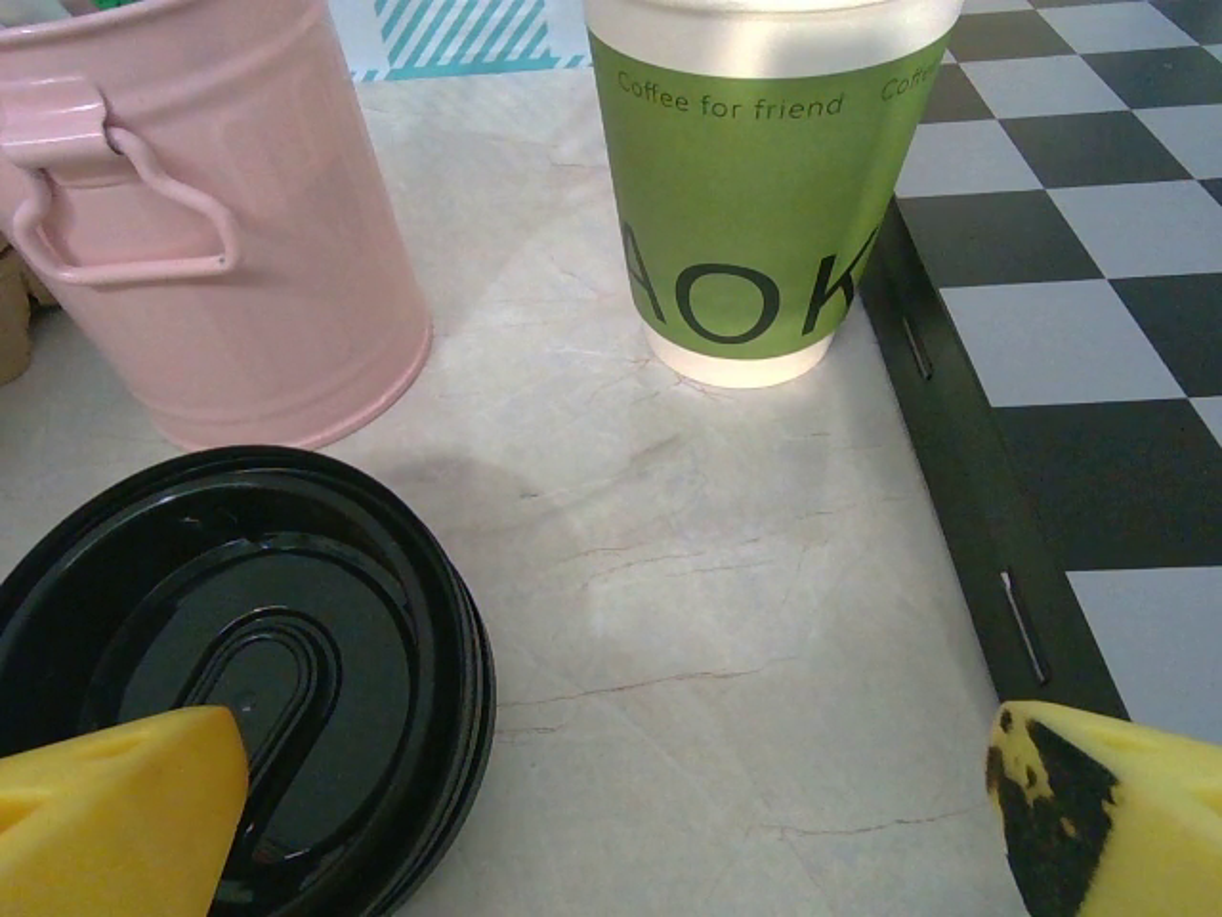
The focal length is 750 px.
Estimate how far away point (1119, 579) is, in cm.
13.0
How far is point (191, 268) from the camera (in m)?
0.162
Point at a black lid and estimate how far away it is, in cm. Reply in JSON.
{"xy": [256, 581], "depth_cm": 15.1}
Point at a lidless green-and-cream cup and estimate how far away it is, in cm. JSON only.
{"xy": [760, 119], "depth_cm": 15.0}
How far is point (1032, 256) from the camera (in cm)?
18.7
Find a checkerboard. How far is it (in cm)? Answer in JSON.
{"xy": [1058, 195], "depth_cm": 20.2}
